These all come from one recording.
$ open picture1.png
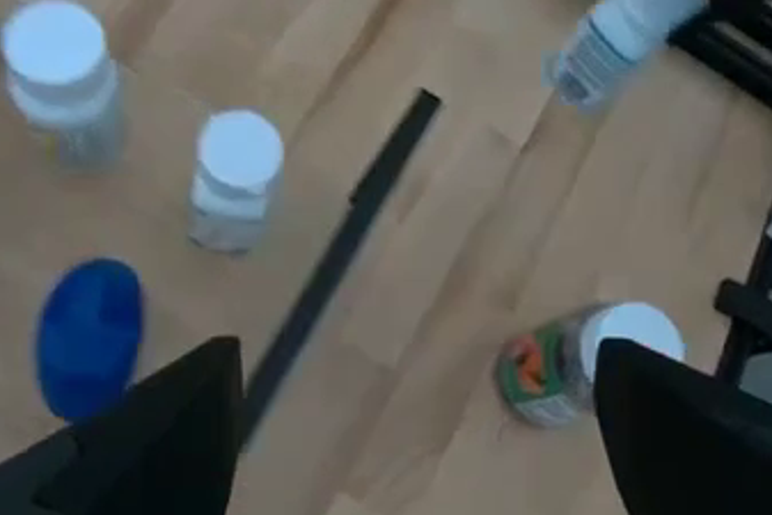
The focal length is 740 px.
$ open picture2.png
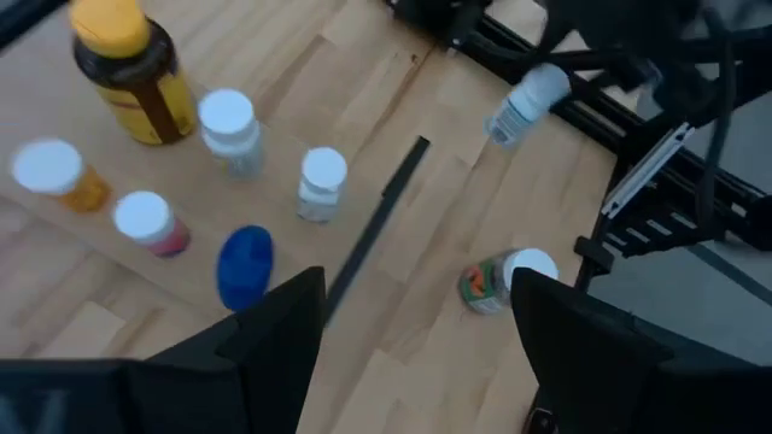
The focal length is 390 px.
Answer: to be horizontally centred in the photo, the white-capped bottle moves right.
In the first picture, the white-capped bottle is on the left.
